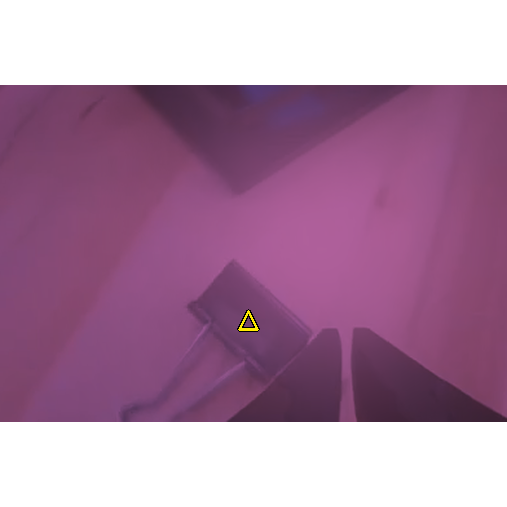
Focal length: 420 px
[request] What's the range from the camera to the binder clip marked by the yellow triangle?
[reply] 12.9 cm.
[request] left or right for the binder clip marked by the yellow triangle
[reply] Left.
